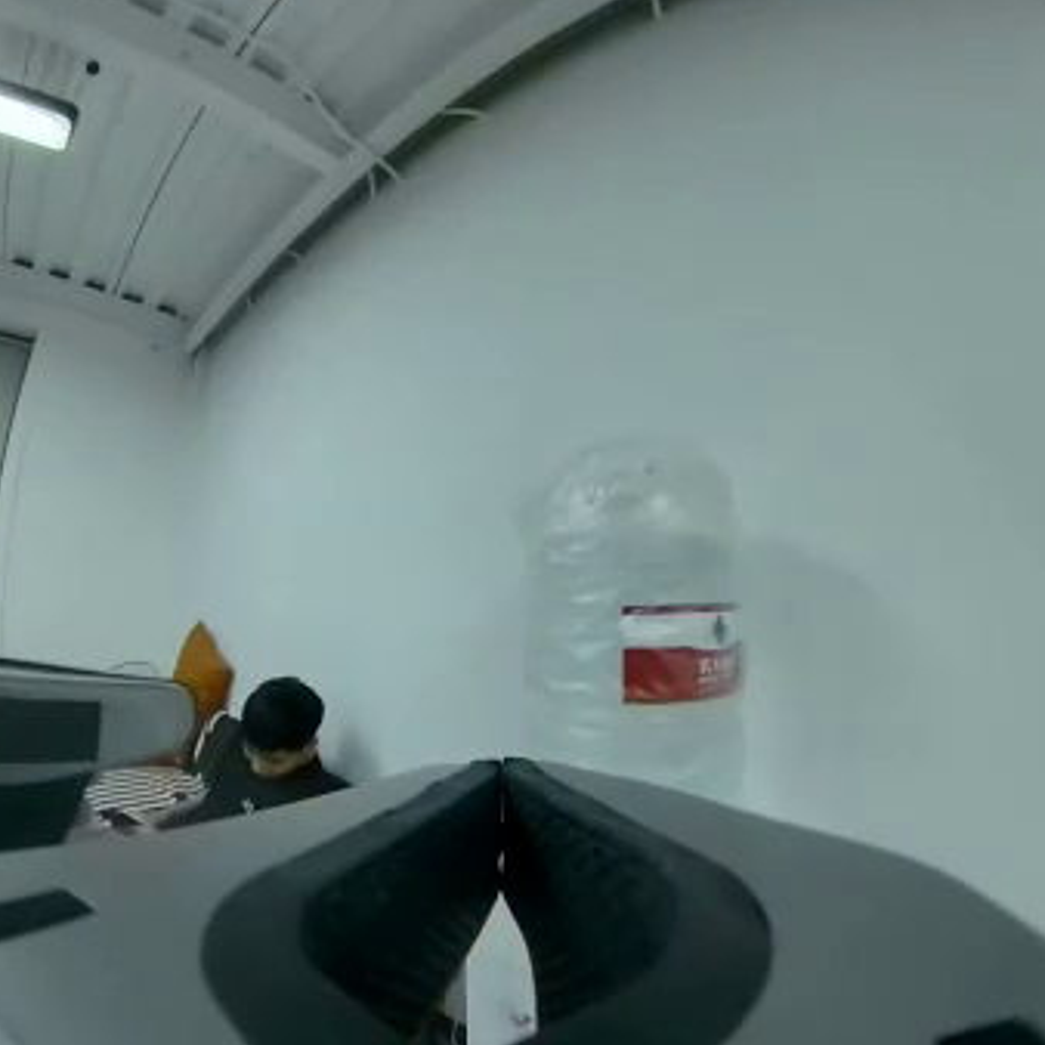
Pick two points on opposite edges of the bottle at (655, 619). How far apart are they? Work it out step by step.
Actual size ~ 24.0 cm
Edges: (524, 619), (740, 619)
Size in pixels = 740 - 524 = 216 px
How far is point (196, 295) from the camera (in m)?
2.30
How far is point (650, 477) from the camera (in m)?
0.48
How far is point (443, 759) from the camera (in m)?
0.95
